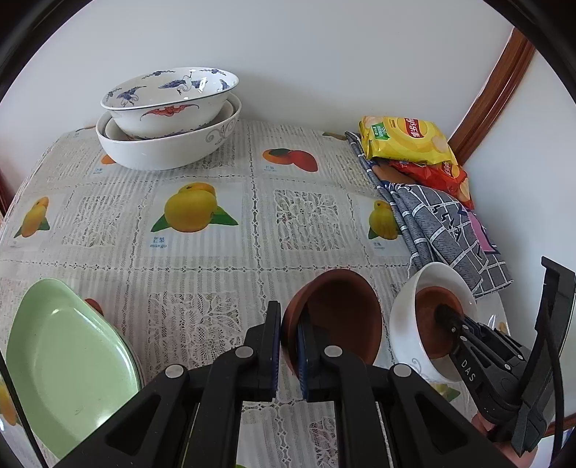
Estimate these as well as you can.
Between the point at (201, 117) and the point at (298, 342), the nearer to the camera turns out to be the point at (298, 342).
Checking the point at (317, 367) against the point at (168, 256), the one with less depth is the point at (317, 367).
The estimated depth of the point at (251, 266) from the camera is 203 mm.
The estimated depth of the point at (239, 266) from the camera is 200 mm.
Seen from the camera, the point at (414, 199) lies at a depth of 269 mm.
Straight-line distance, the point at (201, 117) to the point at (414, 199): 283 mm.
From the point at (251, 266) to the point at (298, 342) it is 122 mm.
